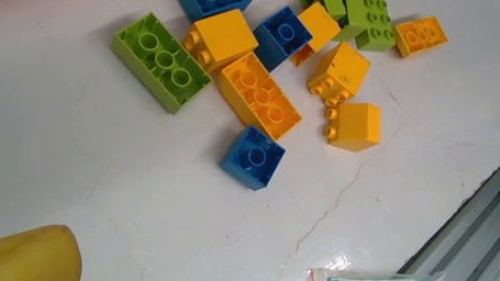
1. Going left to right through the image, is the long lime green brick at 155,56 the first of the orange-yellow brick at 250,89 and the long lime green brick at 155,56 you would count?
yes
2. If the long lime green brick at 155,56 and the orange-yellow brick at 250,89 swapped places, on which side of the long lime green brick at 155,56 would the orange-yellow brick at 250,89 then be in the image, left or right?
left
